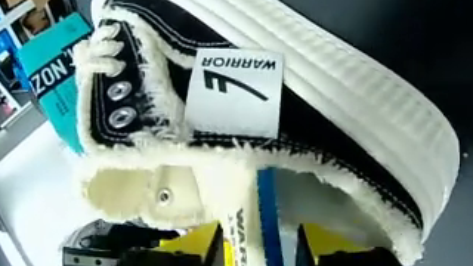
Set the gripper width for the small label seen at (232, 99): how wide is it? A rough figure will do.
about 3 centimetres

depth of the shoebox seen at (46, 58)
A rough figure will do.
about 44 centimetres

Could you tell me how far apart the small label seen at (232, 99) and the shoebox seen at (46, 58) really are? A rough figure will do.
about 48 centimetres

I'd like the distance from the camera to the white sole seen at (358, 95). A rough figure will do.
about 11 centimetres

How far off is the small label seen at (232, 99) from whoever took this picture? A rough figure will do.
about 11 centimetres

